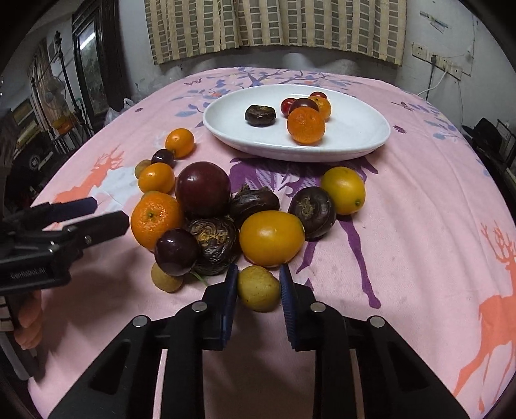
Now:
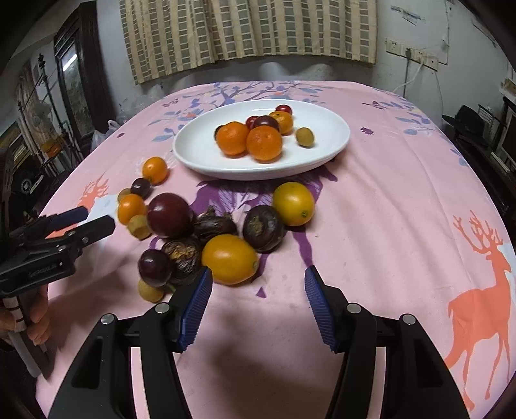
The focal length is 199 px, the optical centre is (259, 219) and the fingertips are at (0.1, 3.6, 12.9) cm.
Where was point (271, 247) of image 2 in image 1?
[319, 234]
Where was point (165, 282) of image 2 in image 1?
[189, 269]
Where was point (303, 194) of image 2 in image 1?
[356, 180]
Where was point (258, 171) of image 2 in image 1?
[303, 151]
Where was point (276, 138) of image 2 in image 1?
[320, 121]
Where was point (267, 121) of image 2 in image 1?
[308, 103]
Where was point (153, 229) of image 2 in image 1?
[183, 203]
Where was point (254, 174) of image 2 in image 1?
[298, 154]
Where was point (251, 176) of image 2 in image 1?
[294, 156]
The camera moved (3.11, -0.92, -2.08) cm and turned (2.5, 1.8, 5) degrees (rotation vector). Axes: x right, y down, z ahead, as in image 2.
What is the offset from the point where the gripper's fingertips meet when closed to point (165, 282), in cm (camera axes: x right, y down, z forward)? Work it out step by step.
In image 1: (189, 269)
Lens distortion: too large to triangulate
Depth by eye ~ 12.5 cm
Right of the camera ~ -6.6 cm
Down from the camera ~ 4.4 cm
From the fingertips = (right, down, depth) - fingertips = (-6.6, 4.4, 12.5) - (0.1, 3.6, 12.9) = (-6.7, 0.8, -0.4) cm
Between the fingers? no
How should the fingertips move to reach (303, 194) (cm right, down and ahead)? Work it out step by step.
In image 1: (356, 180)
Lens distortion: too large to triangulate
Depth by eye ~ 16.1 cm
Right of the camera ~ 3.7 cm
Down from the camera ~ -2.1 cm
From the fingertips = (right, down, depth) - fingertips = (3.7, -2.1, 16.1) - (0.1, 3.6, 12.9) = (3.6, -5.7, 3.2) cm
Between the fingers? no
